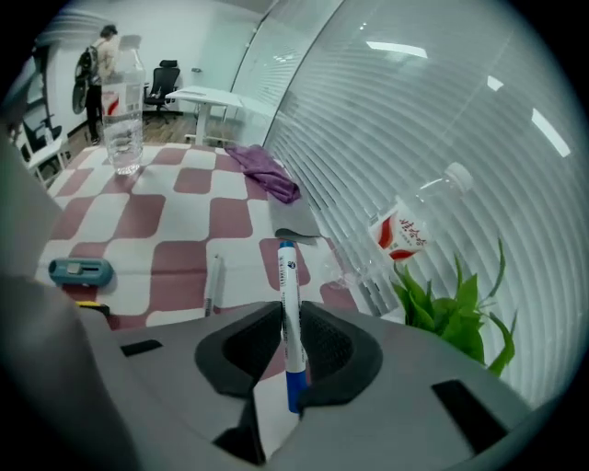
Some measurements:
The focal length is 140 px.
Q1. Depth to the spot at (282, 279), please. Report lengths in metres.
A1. About 0.117 m

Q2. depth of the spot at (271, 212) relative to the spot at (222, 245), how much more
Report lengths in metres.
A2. About 0.082 m

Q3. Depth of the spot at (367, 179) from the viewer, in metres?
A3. About 0.245 m

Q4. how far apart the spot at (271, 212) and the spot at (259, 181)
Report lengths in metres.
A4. About 0.092 m

